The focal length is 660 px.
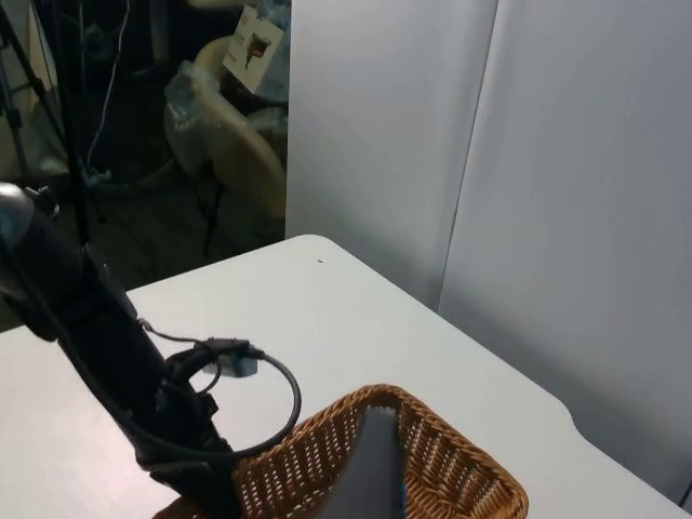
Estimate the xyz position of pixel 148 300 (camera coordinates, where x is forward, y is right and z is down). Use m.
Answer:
(0.908, -0.270, 0.030)

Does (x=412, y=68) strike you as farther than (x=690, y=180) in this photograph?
Yes

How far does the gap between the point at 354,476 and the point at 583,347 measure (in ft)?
2.593

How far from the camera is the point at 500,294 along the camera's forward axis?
2.997 feet

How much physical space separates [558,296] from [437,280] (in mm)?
218

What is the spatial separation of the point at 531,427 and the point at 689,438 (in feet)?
0.559

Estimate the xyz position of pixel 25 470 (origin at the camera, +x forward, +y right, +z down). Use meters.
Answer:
(0.652, -0.313, 0.189)

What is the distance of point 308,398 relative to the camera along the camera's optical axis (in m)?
0.774

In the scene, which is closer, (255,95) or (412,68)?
(412,68)

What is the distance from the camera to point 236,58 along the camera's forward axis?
2098 millimetres

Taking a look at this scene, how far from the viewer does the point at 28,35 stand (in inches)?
87.98

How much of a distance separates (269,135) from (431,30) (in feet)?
3.977

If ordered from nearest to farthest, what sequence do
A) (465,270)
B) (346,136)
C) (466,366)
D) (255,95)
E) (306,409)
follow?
(306,409) → (466,366) → (465,270) → (346,136) → (255,95)

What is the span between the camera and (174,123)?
2.028 meters

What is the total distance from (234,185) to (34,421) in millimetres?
1503

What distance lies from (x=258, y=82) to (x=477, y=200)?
1312 mm

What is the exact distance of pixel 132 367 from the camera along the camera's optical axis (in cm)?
48.6

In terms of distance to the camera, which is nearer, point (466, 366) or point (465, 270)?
point (466, 366)

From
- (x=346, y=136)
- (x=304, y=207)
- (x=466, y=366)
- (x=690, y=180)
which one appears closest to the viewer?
(x=690, y=180)

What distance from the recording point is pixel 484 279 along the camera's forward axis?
928 mm

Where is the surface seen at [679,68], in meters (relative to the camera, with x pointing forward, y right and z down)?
(0.641, 0.322, -0.203)

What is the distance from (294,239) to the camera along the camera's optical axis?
1.084m

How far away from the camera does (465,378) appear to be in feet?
2.727
